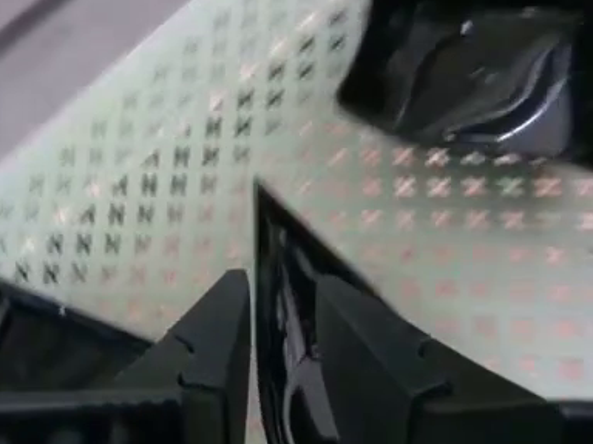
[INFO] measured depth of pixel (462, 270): 16.5 centimetres
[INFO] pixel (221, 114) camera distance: 18.4 centimetres
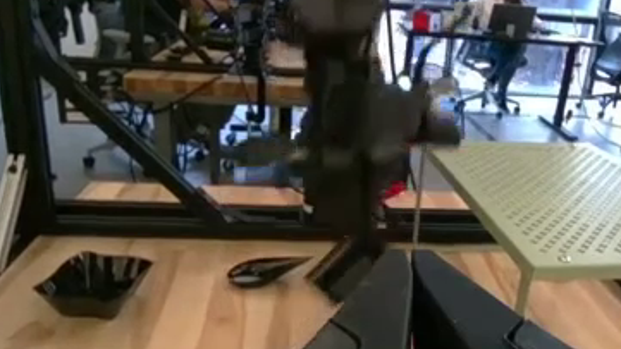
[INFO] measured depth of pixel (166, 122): 176.1 centimetres
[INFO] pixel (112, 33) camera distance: 201.6 centimetres
